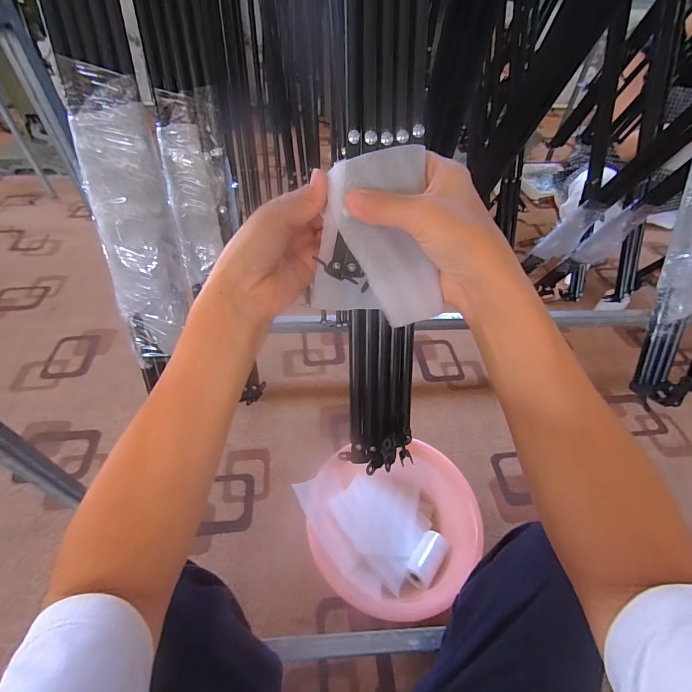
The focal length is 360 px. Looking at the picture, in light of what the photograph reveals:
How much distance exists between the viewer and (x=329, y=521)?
787 millimetres

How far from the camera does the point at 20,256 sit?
153.1 cm

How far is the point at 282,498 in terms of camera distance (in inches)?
36.29

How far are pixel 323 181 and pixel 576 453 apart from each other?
231 mm

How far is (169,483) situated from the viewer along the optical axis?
0.23 metres

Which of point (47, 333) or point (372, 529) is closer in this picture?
point (372, 529)

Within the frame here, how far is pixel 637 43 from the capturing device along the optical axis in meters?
0.70

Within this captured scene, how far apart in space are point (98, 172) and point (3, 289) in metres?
1.58

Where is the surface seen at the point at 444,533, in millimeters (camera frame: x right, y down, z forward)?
(225, 429, 829)

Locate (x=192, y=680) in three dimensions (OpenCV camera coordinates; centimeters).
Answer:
(-12.4, 27.1, 29.4)

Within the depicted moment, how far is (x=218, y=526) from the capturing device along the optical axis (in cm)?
86.8

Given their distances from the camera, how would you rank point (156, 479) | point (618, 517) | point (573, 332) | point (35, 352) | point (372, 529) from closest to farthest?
1. point (618, 517)
2. point (156, 479)
3. point (372, 529)
4. point (35, 352)
5. point (573, 332)

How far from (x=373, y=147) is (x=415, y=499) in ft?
2.69

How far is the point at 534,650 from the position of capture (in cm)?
38.9

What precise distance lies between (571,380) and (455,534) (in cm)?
72.4

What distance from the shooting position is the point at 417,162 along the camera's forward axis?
0.23 metres

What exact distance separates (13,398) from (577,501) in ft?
4.49

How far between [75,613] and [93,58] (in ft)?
1.16

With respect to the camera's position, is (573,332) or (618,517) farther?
(573,332)

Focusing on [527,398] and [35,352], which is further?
[35,352]

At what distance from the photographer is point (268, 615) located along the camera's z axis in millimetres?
770

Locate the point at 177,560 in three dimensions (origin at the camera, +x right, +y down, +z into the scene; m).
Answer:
(-0.117, 0.148, 0.251)

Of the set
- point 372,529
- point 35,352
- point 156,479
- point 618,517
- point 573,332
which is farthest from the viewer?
point 573,332
